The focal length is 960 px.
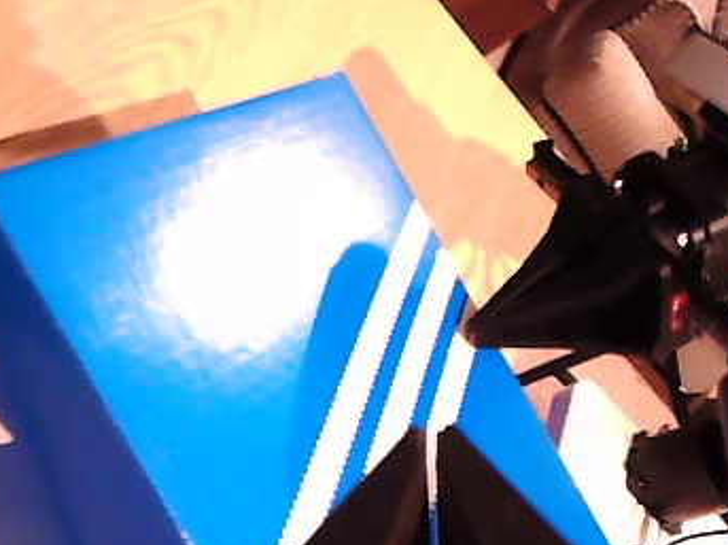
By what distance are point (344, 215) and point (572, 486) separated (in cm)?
16.3

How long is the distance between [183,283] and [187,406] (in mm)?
42

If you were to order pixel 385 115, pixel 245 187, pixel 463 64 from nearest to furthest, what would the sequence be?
1. pixel 245 187
2. pixel 385 115
3. pixel 463 64

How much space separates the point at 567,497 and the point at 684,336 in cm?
9.0

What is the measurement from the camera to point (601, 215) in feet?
1.365

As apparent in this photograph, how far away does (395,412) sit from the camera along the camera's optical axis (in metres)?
0.372

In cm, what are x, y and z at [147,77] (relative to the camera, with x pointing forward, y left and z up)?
(50.6, 11.3, 10.2)

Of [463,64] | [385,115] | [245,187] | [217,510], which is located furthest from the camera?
[463,64]

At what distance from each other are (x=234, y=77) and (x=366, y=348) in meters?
0.240

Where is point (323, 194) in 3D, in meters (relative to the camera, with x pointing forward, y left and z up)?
(0.389, 0.016, 0.032)

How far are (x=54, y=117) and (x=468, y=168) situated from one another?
0.319 meters

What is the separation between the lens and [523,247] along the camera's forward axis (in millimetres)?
699

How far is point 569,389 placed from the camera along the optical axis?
2.188 ft

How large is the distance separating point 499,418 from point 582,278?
7.1 centimetres

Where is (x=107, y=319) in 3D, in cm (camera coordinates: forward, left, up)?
(29.9, 7.9, -1.4)

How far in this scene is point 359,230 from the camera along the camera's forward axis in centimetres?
39.6

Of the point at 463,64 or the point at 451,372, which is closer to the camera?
the point at 451,372

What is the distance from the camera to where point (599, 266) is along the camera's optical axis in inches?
15.84

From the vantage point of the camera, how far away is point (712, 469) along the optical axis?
0.625 meters

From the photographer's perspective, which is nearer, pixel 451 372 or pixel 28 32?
pixel 451 372

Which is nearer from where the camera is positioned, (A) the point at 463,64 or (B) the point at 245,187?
(B) the point at 245,187

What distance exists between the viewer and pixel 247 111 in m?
0.376

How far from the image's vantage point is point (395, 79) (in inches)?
26.26
